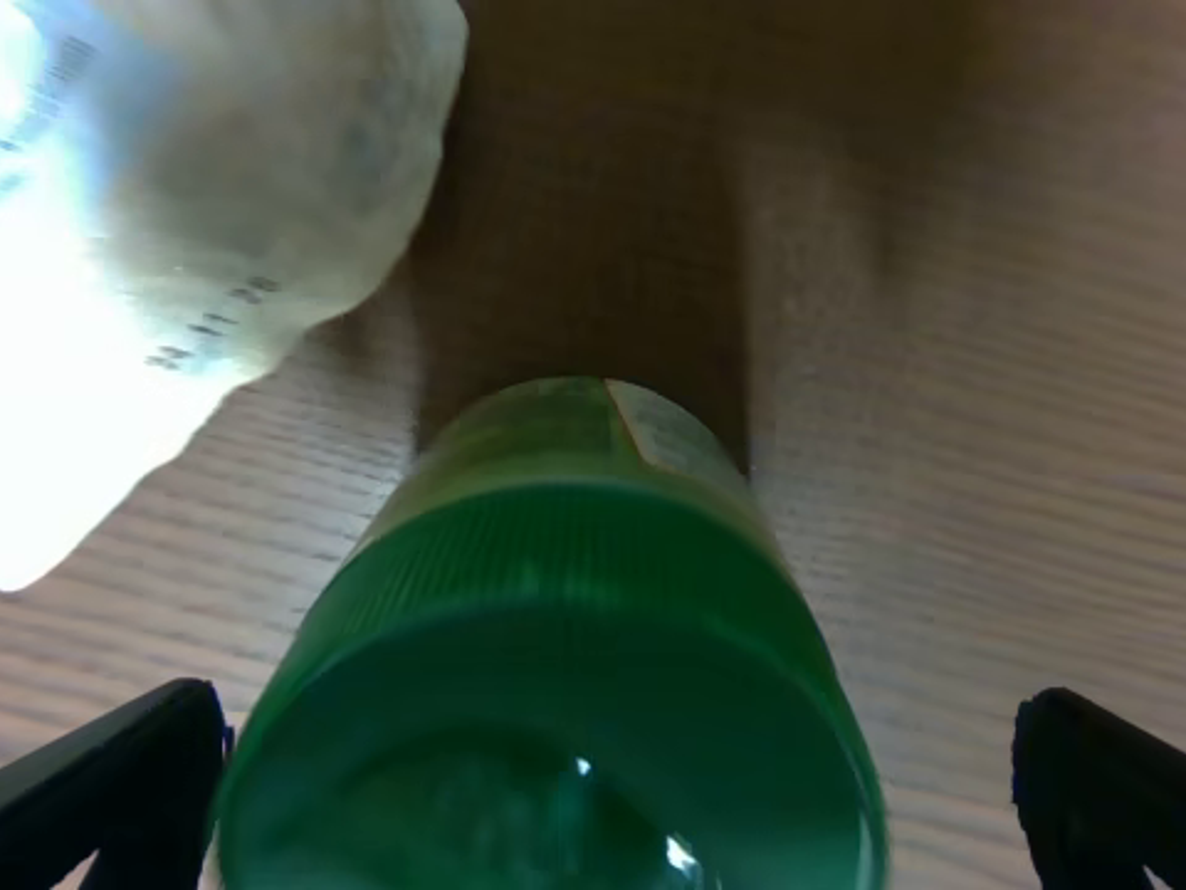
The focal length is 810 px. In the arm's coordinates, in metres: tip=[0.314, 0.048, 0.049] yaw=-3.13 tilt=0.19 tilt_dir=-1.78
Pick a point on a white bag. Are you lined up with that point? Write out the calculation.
White bag: at (132, 171)
Where the gripper would land: (614, 730)
Offset right in the image ≈ -0.057 m
Offset up in the image ≈ 0.064 m
Image right, in the arm's axes = (cos(yaw), sin(yaw)) = (cos(-3.13), sin(-3.13)) = (-1.000, -0.012)
Image up, in the arm's axes = (-sin(yaw), cos(yaw)) = (0.012, -1.000)
Move = offset right · image right + offset up · image up = -0.057 · (-1.000, -0.012) + 0.064 · (0.012, -1.000) = (0.058, -0.063) m
New position = tip + move = (0.314, 0.048) + (0.058, -0.063) = (0.372, -0.015) m
Length of the move = √(0.058² + (-0.063)²) = 0.086 m
Lined up (within 0.02 m)? 0.086 ≥ 0.02, so no
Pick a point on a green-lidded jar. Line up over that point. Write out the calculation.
Green-lidded jar: at (554, 718)
Where the gripper would land: (614, 730)
Offset right in the image ≈ -0.006 m
Offset up in the image ≈ 0.016 m
Image right, in the arm's axes = (cos(yaw), sin(yaw)) = (cos(-3.13), sin(-3.13)) = (-1.000, -0.012)
Image up, in the arm's axes = (-sin(yaw), cos(yaw)) = (0.012, -1.000)
Move = offset right · image right + offset up · image up = -0.006 · (-1.000, -0.012) + 0.016 · (0.012, -1.000) = (0.006, -0.016) m
New position = tip + move = (0.314, 0.048) + (0.006, -0.016) = (0.320, 0.032) m
Length of the move = √(0.006² + (-0.016)²) = 0.017 m
Lined up already (within 0.02 m)? 0.017 < 0.02, so yes
